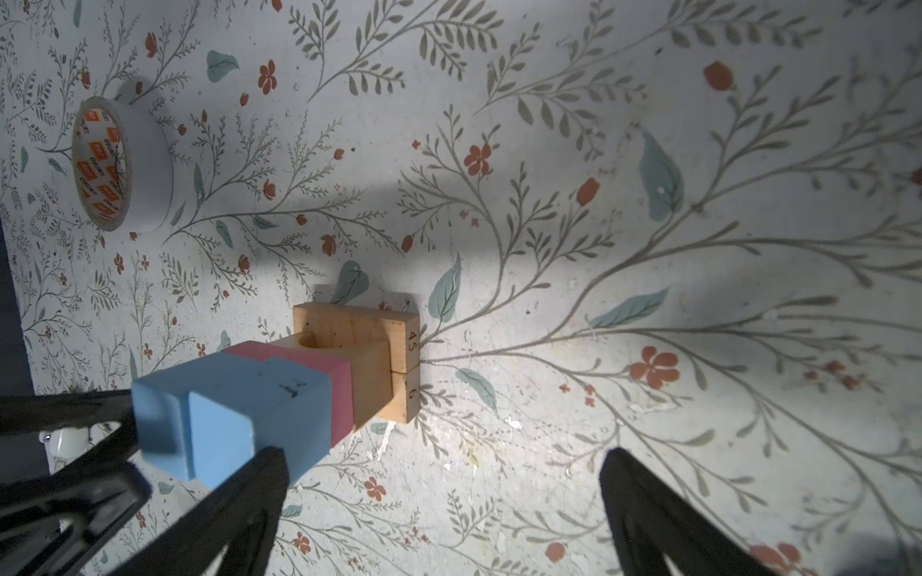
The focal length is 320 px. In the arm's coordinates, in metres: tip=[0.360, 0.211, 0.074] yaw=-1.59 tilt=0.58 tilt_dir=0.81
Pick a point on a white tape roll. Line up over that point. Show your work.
White tape roll: at (136, 142)
Where the gripper would land: (500, 384)
Error right in the picture ≈ -0.252 m
Error up in the picture ≈ 0.129 m
Picture right, in the arm's axes = (cos(yaw), sin(yaw)) = (cos(-1.59), sin(-1.59)) = (-0.019, -1.000)
Picture up, in the arm's axes = (-sin(yaw), cos(yaw)) = (1.000, -0.019)
Move = error right × picture right + error up × picture up = -0.252 × (-0.019, -1.000) + 0.129 × (1.000, -0.019) = (0.134, 0.250) m
Target = tip + move = (0.360, 0.211) + (0.134, 0.250) = (0.494, 0.461) m
Distance to move = √(0.134² + 0.250²) = 0.284 m
Lined up already (within 0.02 m)? 0.284 ≥ 0.02, so no
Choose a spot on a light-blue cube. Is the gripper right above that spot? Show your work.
Light-blue cube: at (248, 414)
Where the gripper would land: (500, 384)
Error right in the picture ≈ -0.046 m
Error up in the picture ≈ 0.016 m (measured in the arm's xy plane; from this camera angle, the point appears below the landing spot)
Picture right, in the arm's axes = (cos(yaw), sin(yaw)) = (cos(-1.59), sin(-1.59)) = (-0.019, -1.000)
Picture up, in the arm's axes = (-sin(yaw), cos(yaw)) = (1.000, -0.019)
Move = error right × picture right + error up × picture up = -0.046 × (-0.019, -1.000) + 0.016 × (1.000, -0.019) = (0.017, 0.046) m
Target = tip + move = (0.360, 0.211) + (0.017, 0.046) = (0.377, 0.257) m
Distance to move = √(0.017² + 0.046²) = 0.049 m
Lined up (within 0.02 m)? 0.049 ≥ 0.02, so no
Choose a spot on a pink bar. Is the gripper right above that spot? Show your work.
Pink bar: at (337, 368)
Where the gripper would land: (500, 384)
Error right in the picture ≈ -0.048 m
Error up in the picture ≈ 0.016 m
Picture right, in the arm's axes = (cos(yaw), sin(yaw)) = (cos(-1.59), sin(-1.59)) = (-0.019, -1.000)
Picture up, in the arm's axes = (-sin(yaw), cos(yaw)) = (1.000, -0.019)
Move = error right × picture right + error up × picture up = -0.048 × (-0.019, -1.000) + 0.016 × (1.000, -0.019) = (0.017, 0.048) m
Target = tip + move = (0.360, 0.211) + (0.017, 0.048) = (0.377, 0.259) m
Distance to move = √(0.017² + 0.048²) = 0.051 m
Lined up (within 0.02 m)? 0.051 ≥ 0.02, so no
